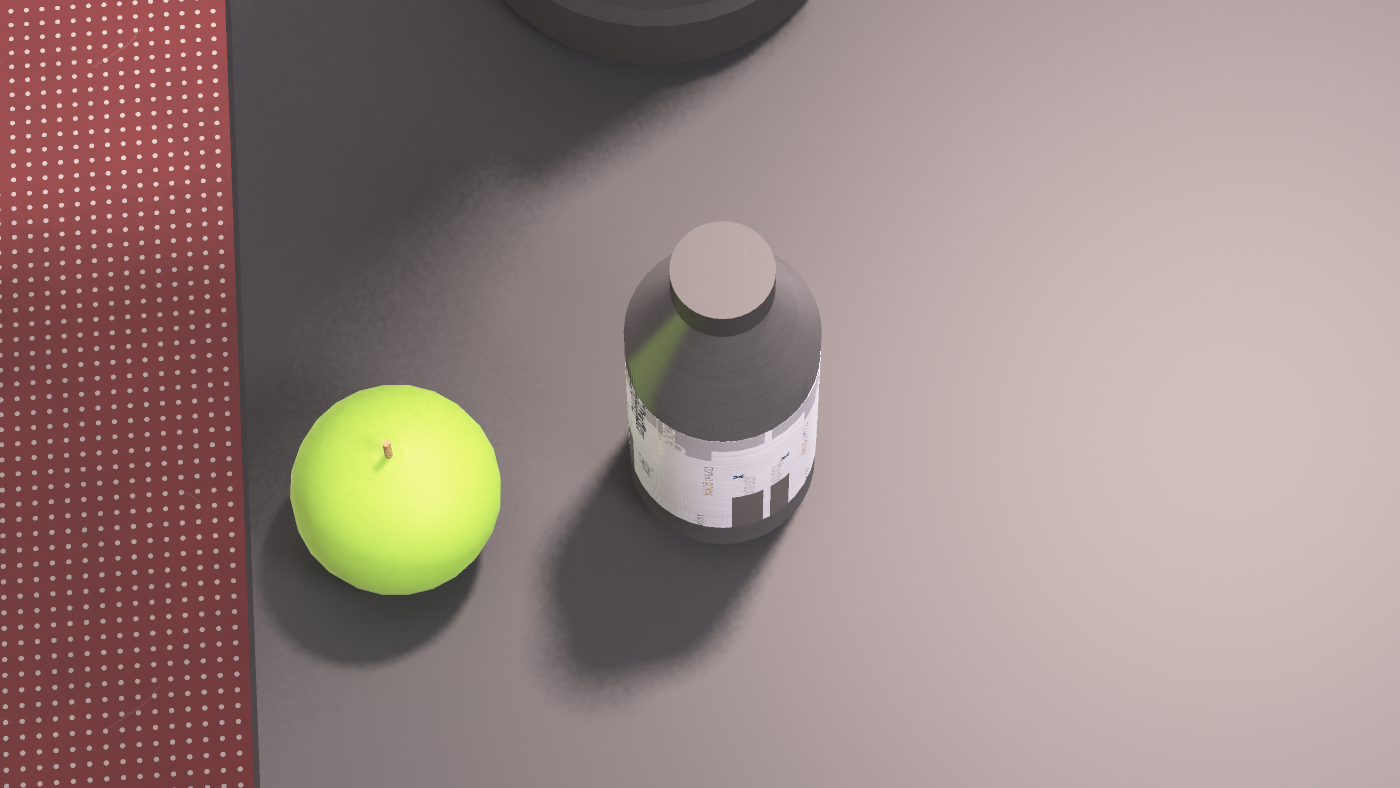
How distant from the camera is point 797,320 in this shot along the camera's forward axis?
1.22 metres

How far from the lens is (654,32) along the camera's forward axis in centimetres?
135.4

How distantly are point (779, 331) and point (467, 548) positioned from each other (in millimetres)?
131

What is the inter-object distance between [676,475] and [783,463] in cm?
3.2

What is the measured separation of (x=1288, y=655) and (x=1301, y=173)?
0.16m

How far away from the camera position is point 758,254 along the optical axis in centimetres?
119.4

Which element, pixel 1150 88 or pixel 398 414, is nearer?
pixel 398 414

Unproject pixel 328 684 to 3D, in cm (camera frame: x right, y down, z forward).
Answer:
(-11.4, 8.9, 130.1)

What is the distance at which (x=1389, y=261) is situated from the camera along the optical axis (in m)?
1.35

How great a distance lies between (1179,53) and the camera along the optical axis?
4.526 feet

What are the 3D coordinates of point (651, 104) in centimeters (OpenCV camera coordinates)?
(-1.6, -9.4, 137.4)

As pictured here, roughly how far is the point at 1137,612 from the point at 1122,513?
3.3 cm

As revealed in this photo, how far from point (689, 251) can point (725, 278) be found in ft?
0.04

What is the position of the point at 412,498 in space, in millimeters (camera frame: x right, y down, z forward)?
(-86, 31, 1263)

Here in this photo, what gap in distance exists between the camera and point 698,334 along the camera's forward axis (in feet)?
3.95

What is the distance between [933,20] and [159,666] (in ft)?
2.86

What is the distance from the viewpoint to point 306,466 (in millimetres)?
1276

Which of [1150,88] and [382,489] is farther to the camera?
[1150,88]

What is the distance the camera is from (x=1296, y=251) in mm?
1353

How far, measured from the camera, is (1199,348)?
1.34 meters

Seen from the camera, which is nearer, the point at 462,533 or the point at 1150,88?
the point at 462,533
